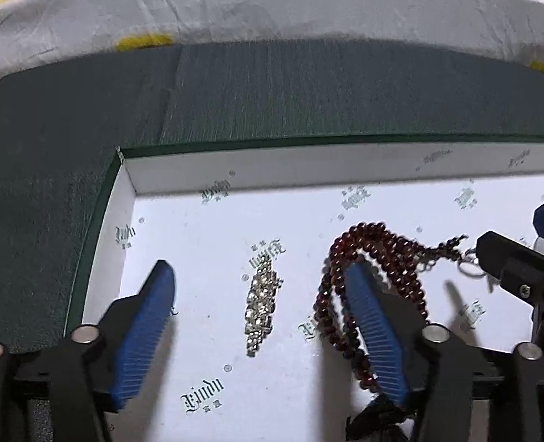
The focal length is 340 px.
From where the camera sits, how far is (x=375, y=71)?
297 millimetres

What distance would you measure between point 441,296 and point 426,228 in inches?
1.56

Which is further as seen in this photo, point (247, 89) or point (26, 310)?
point (247, 89)

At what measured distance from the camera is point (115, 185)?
156mm

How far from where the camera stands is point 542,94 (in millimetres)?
295

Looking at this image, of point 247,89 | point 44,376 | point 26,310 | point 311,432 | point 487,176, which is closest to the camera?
point 44,376

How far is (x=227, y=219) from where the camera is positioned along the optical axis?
17.6 centimetres

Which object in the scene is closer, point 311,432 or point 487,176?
point 311,432

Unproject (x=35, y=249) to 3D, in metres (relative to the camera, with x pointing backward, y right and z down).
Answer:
(-0.162, -0.135, 0.020)

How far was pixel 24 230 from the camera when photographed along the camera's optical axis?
6.64 inches

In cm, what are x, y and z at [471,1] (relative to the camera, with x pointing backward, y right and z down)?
(-30.6, 25.4, -26.3)

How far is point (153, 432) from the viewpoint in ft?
0.379

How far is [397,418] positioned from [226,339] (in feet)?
0.258

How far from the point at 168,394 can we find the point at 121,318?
0.208 ft

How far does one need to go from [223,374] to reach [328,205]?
100 mm

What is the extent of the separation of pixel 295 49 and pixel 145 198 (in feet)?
0.773

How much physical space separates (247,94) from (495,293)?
0.235 meters

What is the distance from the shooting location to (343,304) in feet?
0.486

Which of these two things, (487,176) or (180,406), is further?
(487,176)

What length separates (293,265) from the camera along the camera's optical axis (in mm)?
161

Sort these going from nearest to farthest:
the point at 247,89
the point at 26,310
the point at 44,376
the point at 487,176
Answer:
1. the point at 44,376
2. the point at 26,310
3. the point at 487,176
4. the point at 247,89

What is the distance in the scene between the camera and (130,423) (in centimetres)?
11.7

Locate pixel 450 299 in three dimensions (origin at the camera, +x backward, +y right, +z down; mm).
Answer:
(-149, 87, 40)
